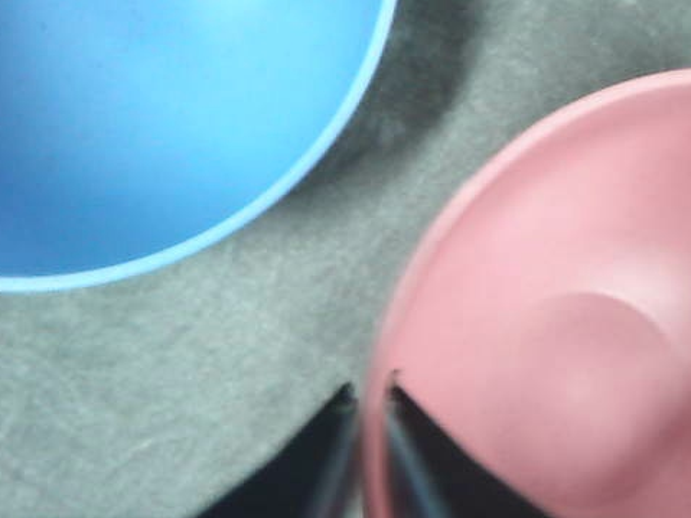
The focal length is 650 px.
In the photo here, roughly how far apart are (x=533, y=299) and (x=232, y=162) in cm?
8.8

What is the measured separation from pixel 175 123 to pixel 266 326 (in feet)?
0.212

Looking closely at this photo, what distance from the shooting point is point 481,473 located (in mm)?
92

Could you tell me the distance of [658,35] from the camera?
0.677 ft

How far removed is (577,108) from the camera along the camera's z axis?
124 millimetres

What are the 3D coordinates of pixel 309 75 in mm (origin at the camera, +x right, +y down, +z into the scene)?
(-9, -47, 168)

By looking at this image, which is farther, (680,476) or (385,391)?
(680,476)

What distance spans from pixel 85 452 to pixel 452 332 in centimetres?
11.5

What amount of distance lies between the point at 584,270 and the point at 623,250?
0.037ft

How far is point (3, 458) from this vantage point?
19.4 cm

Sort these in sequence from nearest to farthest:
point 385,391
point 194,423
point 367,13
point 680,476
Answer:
point 385,391, point 367,13, point 680,476, point 194,423

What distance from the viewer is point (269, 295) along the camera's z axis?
0.652 feet

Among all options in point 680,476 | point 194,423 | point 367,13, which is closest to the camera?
point 367,13

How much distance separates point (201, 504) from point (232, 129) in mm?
110

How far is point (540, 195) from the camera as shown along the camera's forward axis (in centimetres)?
15.8

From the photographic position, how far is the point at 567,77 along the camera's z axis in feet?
0.672

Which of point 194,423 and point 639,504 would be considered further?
point 194,423

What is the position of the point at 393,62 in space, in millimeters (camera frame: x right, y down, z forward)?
(15, -61, 204)

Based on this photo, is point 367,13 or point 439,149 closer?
point 367,13

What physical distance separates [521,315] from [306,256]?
0.067 metres

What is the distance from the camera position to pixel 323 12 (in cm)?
17.0

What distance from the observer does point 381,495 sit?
11.3cm

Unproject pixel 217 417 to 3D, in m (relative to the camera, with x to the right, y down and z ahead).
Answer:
(-0.038, 0.048, 0.196)
